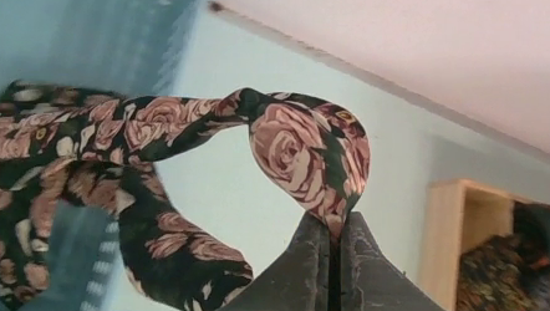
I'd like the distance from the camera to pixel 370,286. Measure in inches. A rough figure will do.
3
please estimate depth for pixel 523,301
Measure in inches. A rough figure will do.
20
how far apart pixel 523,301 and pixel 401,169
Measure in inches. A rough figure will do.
7
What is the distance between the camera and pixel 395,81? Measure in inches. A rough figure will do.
23
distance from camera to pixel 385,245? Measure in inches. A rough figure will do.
22
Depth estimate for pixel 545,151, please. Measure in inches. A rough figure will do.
28
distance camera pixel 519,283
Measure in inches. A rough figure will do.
21
